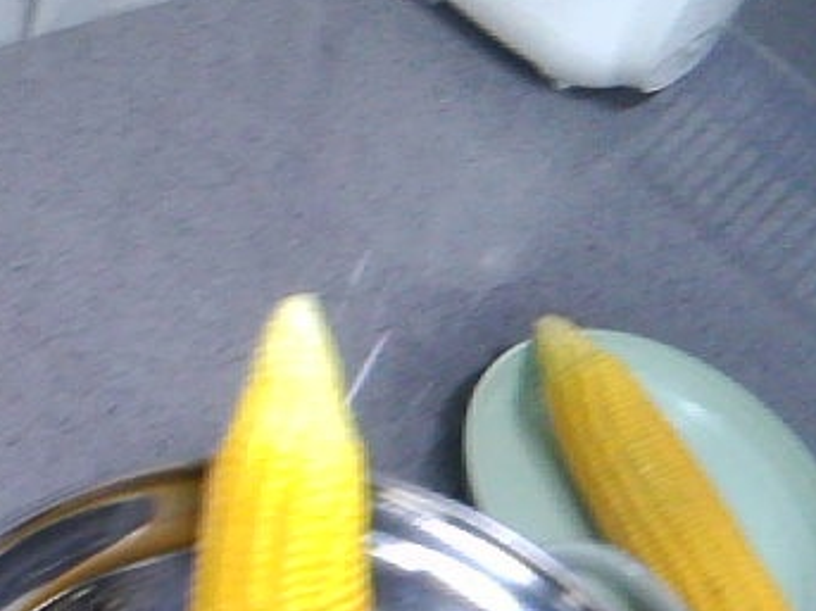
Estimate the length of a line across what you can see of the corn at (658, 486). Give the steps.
True size: about 5.0 cm
Edge pixels: (600, 527), (696, 461)
Size in pixels = sqrt((696 - 600)^2 + (527 - 461)^2) = 116 px
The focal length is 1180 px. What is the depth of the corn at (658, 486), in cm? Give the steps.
Distance = focal length * true size / size in pixels = 1180 * 5.0 / 116 = 50.9 cm
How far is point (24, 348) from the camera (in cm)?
50.4
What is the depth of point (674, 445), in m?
0.520
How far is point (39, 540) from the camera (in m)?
0.282
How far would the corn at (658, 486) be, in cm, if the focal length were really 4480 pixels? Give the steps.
Distance = focal length * true size / size in pixels = 4480 * 5.0 / 116 = 193.1 cm
